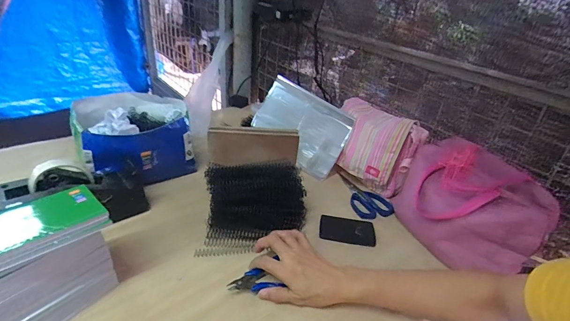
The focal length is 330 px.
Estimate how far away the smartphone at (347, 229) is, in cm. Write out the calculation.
Opposite edges: (319, 226), (375, 235)
True size parallel to the image plane ≈ 10.7 cm
Size in the image = √((375 - 319)² + (235 - 226)²) = 57 px
Distance from the camera = focal length × true size / size in the image = 330 × 10.7 / 57 = 61.9 cm
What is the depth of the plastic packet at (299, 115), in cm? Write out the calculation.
Opposite edges: (261, 104), (342, 150)
True size parallel to the image plane ≈ 23.0 cm
Size in the image = √((342 - 261)² + (150 - 104)²) = 93 px
Distance from the camera = focal length × true size / size in the image = 330 × 23.0 / 93 = 81.6 cm
